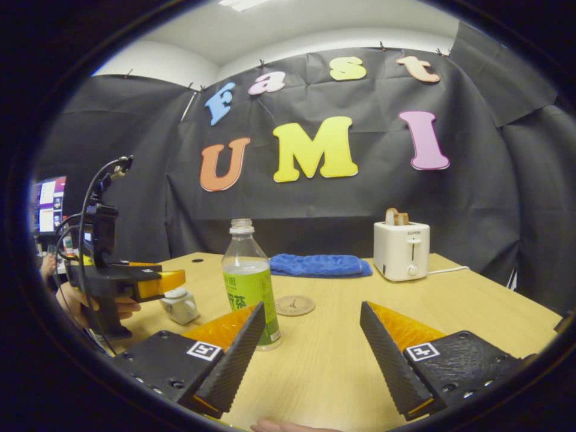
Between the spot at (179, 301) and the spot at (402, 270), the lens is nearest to the spot at (179, 301).
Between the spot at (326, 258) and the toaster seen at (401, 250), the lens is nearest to the toaster seen at (401, 250).
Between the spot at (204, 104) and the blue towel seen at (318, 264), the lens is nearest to the blue towel seen at (318, 264).
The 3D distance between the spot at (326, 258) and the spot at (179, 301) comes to 18.8 in.
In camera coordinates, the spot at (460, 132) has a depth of 18.6 in.
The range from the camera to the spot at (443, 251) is 20.9 in.
